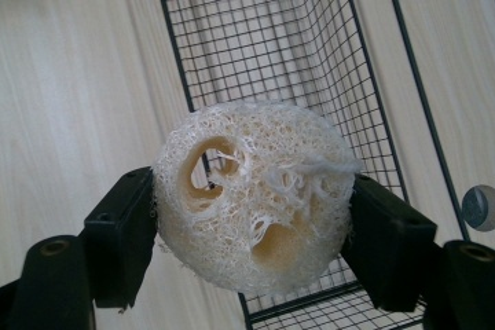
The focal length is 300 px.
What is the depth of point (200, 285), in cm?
29.2
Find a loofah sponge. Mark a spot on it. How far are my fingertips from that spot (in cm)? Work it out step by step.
Where the fingertips would meet: at (237, 182), depth ~ 11.2 cm
Loofah sponge: at (253, 230), depth ~ 8.3 cm
Forward = object depth - fingertip depth = 8.3 - 11.2 = -2.9 cm
Right of the fingertips ~ 0.2 cm
Down from the fingertips ~ 1.2 cm
Total distance = sqrt(forward**2 + right**2 + down**2) = sqrt((-2.9)**2 + 0.2**2 + 1.2**2) = 3.1 cm
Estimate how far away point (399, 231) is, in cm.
6.6
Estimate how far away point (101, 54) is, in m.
0.296
